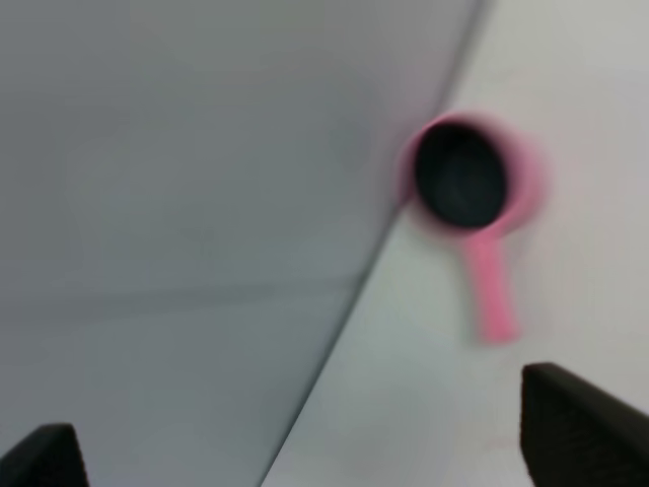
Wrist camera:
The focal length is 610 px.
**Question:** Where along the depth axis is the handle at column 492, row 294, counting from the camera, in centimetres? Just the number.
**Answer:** 45

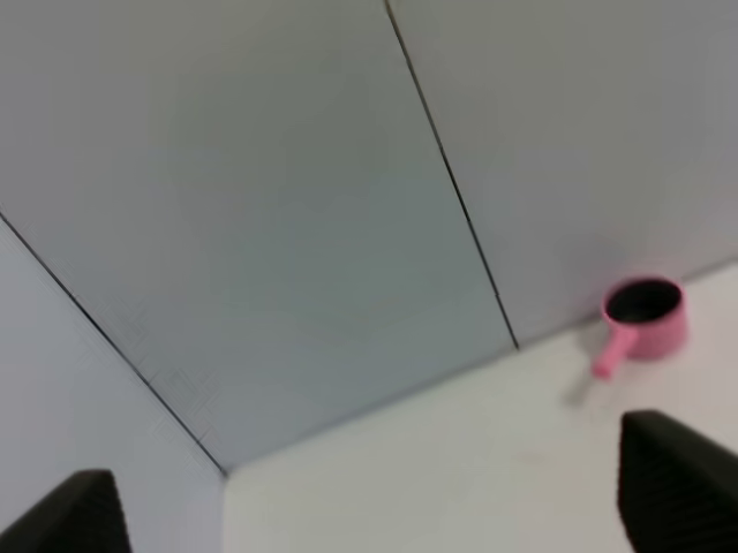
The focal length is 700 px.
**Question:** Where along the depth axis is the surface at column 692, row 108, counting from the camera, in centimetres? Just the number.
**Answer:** 74

